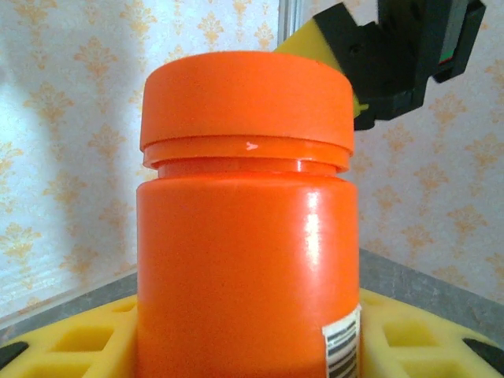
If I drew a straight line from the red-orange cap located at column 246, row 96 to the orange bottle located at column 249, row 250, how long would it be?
2.6 cm
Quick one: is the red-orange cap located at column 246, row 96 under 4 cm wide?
Yep
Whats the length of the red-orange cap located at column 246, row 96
4.3 cm
